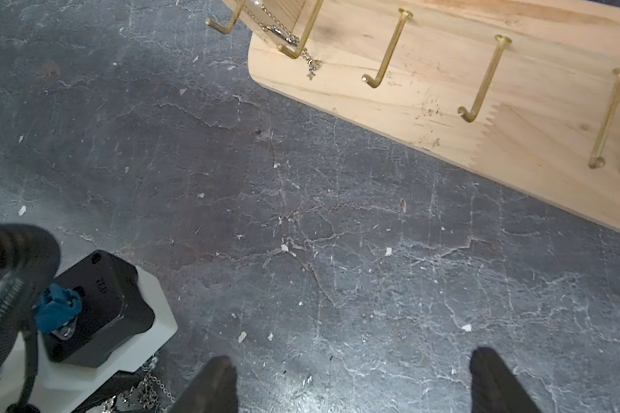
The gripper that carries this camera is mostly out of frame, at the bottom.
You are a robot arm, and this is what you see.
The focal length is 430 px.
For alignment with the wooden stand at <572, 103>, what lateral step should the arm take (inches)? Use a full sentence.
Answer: The side-to-side move that centers the gripper on the wooden stand at <572, 103> is 4.4 in to the right.
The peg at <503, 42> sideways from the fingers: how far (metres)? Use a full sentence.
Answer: The sideways correction needed to align the end effector with the peg at <503, 42> is 0.056 m to the right.
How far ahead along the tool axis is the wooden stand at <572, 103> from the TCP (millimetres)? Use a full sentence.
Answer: Ignoring sideways offset, the wooden stand at <572, 103> is ahead of the fingertips along the approach axis by 146 mm.
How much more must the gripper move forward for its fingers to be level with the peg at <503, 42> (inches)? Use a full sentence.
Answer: Ignoring sideways offset, the peg at <503, 42> is ahead of the fingertips along the approach axis by 3.9 in.
